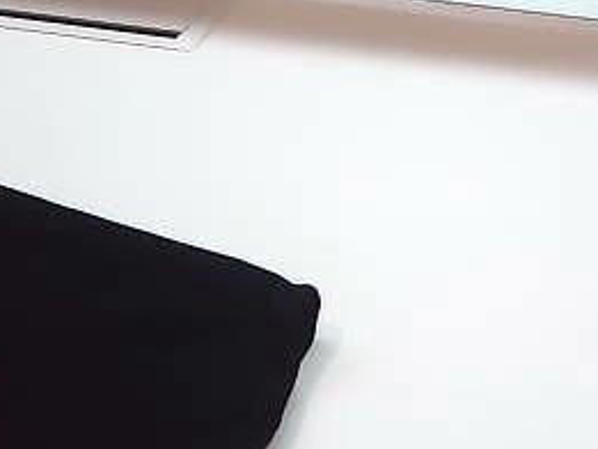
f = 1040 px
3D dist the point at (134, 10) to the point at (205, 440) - 44.3 centimeters.
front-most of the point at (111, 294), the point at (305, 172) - The point at (111, 294).
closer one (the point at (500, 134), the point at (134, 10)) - The point at (500, 134).
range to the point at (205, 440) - 33.9 centimeters.
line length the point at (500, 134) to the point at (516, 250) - 12.7 centimeters.
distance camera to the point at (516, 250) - 47.1 centimeters.
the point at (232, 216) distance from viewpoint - 48.4 centimeters.
